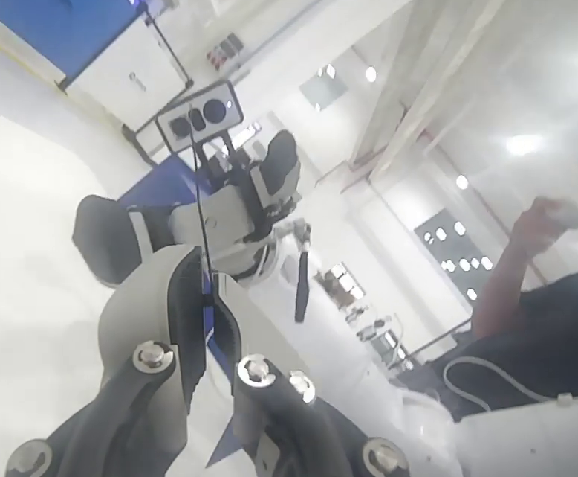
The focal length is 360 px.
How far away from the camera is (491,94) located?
6074 millimetres

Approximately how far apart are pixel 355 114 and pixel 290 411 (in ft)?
25.143

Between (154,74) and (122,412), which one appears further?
(154,74)

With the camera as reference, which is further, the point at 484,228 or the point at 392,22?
the point at 484,228

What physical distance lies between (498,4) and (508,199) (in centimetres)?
290.9

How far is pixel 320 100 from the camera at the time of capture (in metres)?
7.185

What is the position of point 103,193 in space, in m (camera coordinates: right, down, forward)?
(-0.374, -0.098, 0.683)

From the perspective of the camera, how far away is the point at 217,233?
246 millimetres

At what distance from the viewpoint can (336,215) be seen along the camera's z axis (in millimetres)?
7626

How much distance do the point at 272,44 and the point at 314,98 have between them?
2726mm

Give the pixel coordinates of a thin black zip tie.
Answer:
(197, 201)

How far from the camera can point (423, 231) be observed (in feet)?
24.178

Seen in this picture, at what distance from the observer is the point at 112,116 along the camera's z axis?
434.7cm

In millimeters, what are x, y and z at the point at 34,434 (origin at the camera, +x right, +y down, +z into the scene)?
(-190, 147, 219)

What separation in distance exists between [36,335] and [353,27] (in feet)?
17.853

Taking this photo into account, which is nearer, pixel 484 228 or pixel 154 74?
pixel 154 74

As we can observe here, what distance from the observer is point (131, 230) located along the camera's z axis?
0.222 m

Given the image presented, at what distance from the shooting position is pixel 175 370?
8.5cm
